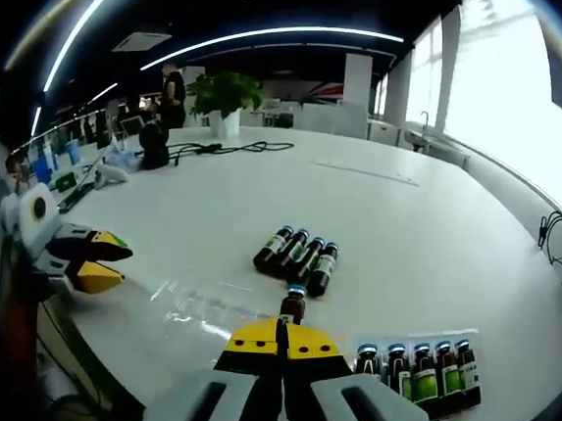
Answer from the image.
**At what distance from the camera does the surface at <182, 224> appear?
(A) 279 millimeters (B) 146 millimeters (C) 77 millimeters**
A

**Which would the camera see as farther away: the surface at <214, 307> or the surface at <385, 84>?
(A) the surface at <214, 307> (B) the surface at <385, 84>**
B

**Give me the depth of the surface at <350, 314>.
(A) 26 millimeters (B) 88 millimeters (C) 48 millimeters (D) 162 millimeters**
D

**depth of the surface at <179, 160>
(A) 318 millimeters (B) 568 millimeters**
B

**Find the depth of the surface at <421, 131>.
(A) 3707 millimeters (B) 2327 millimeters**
B

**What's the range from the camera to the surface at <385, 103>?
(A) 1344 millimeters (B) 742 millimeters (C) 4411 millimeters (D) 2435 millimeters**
C

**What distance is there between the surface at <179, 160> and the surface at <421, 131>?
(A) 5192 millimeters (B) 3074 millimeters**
B

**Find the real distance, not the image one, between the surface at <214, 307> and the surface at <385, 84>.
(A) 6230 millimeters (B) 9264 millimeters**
A

